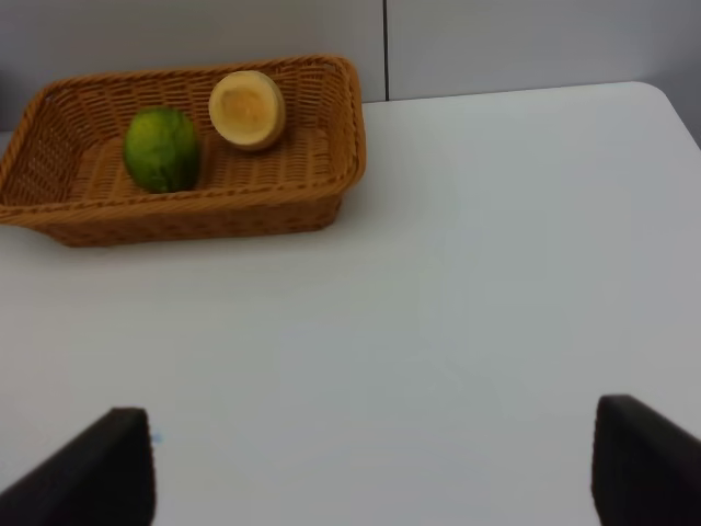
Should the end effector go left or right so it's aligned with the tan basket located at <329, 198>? left
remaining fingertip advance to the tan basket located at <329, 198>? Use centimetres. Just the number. 38.1
